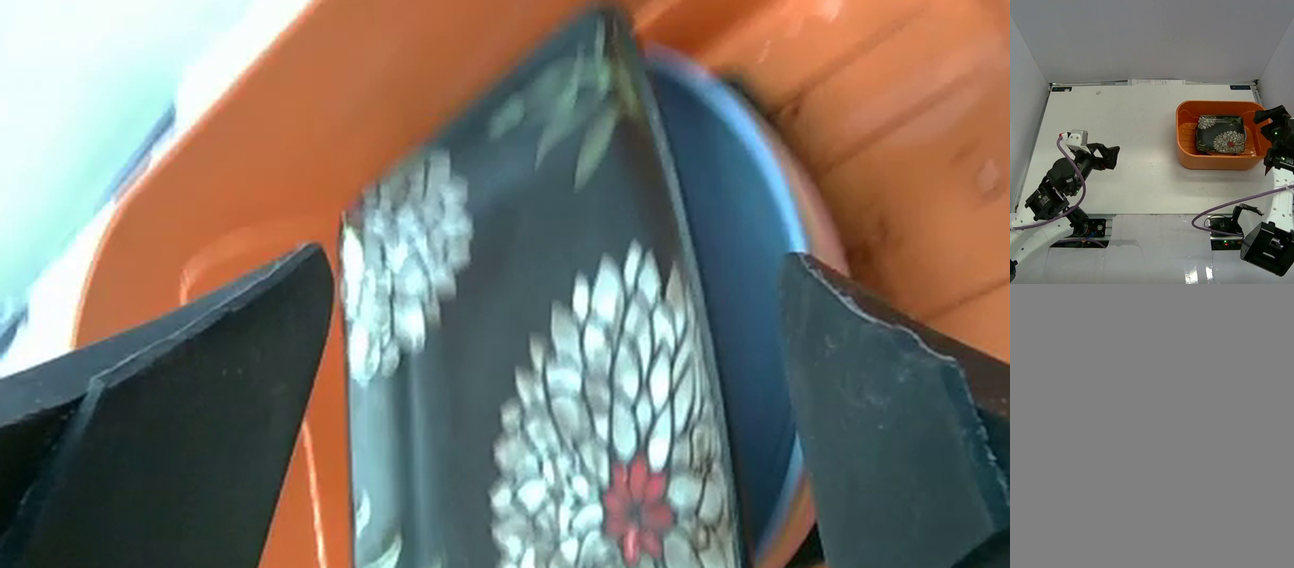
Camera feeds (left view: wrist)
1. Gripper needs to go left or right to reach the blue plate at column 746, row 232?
Right
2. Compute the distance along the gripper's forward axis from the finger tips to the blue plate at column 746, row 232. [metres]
Approx. 0.063 metres
